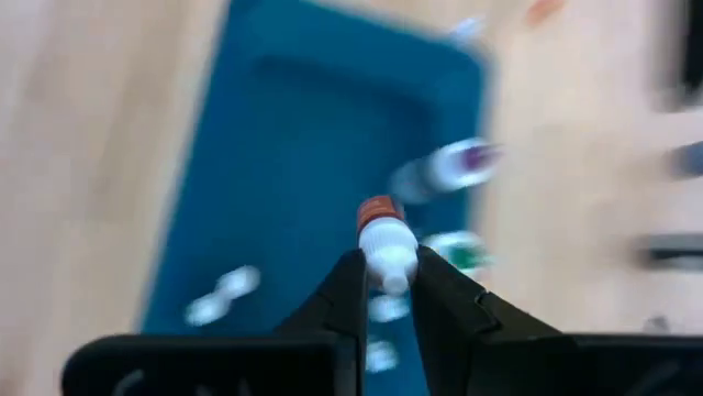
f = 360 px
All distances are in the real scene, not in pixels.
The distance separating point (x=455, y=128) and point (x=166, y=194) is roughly 230 mm.
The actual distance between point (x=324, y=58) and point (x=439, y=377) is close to 267 mm.
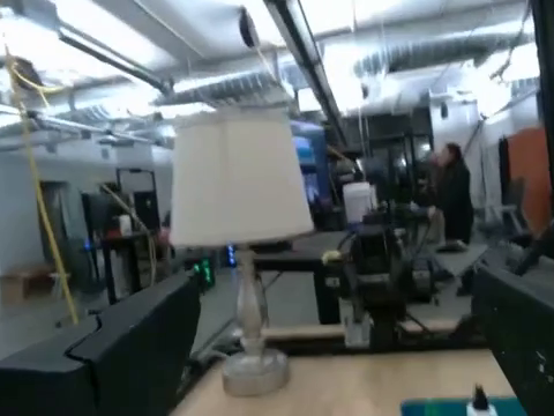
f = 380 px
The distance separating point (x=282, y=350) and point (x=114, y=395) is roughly 798 mm.
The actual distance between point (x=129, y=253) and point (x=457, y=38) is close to 4595 mm.
